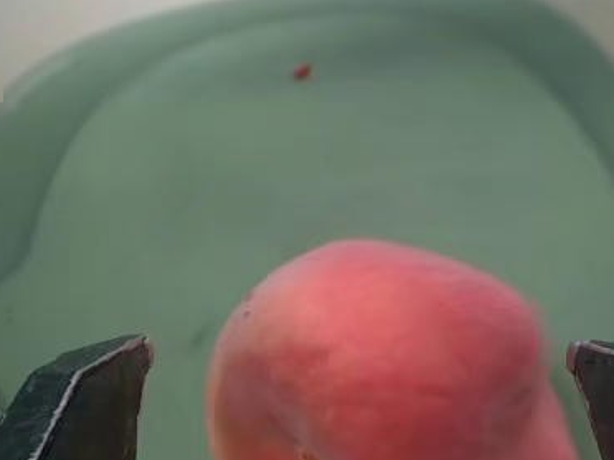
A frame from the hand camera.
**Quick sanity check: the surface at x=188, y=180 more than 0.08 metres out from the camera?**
yes

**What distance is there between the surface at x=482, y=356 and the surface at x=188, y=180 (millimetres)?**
114 millimetres

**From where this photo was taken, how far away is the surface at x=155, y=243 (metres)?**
0.178 metres

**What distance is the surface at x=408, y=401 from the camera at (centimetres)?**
9.5 centimetres

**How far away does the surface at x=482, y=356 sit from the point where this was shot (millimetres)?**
99 millimetres

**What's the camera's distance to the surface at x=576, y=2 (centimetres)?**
22.1 centimetres

